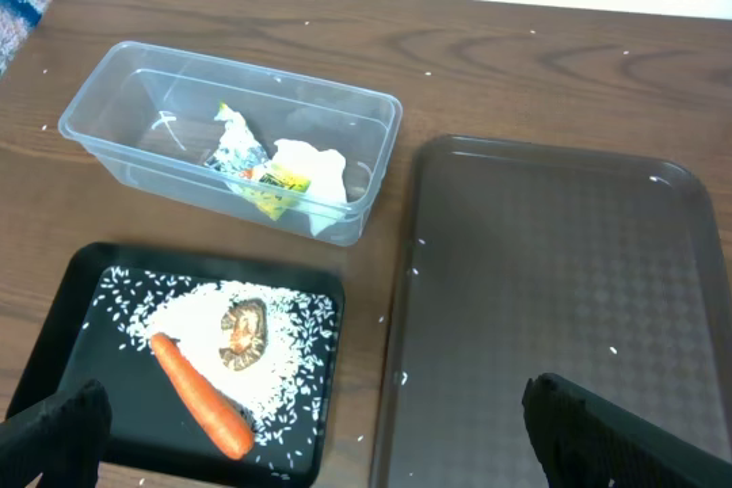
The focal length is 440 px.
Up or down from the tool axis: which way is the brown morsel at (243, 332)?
Down
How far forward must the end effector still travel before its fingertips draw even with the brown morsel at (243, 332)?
~10.0 inches
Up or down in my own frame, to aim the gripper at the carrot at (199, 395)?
Down
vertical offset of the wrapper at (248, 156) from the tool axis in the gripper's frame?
Down by 2.2 inches
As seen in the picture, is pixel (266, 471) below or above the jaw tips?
Below
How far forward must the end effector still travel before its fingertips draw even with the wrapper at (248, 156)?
~16.0 inches
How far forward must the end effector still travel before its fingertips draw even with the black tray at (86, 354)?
~10.2 inches
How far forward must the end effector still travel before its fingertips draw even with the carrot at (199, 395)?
~8.3 inches
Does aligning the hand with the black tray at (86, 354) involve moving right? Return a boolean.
False
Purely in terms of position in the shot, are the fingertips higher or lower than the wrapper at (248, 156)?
Lower
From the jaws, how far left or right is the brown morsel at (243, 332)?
Left by 2.7 inches
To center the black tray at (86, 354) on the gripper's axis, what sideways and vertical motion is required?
Left by 8.8 inches and down by 8.2 inches
